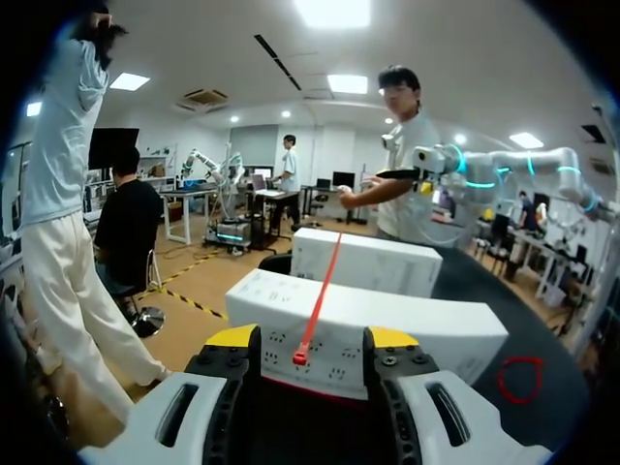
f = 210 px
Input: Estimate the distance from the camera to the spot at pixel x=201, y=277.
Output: Depth: 1.80 meters.
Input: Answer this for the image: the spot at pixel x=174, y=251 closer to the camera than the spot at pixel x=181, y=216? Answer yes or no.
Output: Yes
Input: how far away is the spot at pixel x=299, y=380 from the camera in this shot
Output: About 0.18 meters.
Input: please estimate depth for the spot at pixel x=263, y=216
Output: Somewhere near 2.69 meters.
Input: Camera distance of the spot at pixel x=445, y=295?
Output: I'd say 0.40 meters.
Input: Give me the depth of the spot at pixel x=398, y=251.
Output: I'd estimate 0.34 meters.
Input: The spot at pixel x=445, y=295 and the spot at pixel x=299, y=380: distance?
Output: About 0.39 meters.
